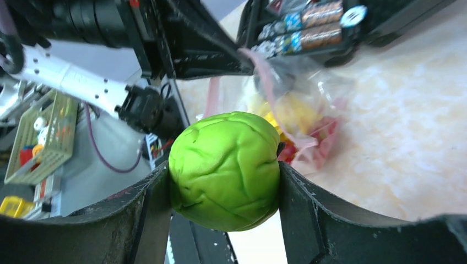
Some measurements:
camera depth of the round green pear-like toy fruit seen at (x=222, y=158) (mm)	112
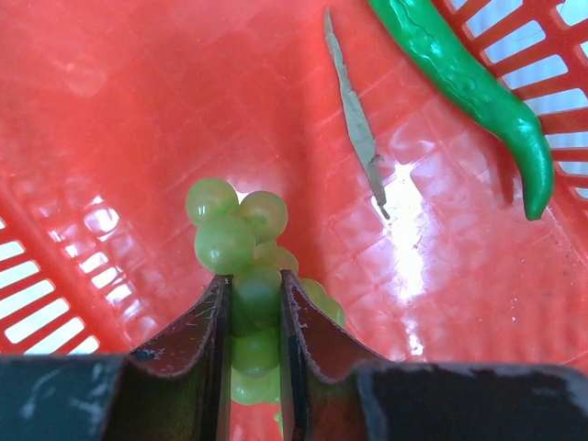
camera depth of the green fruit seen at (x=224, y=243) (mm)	131
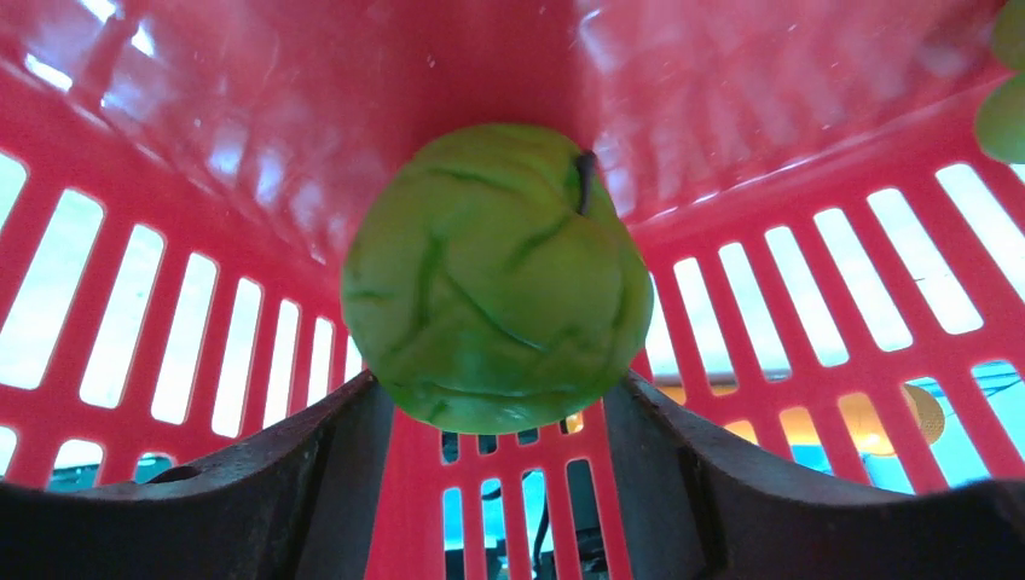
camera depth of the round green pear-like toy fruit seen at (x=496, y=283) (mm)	98
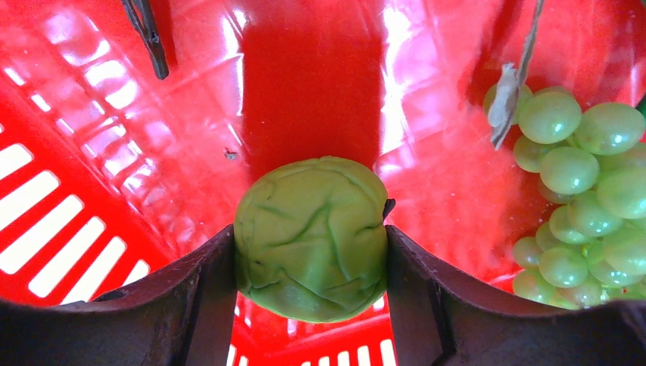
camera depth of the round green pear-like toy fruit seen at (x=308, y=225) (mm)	116
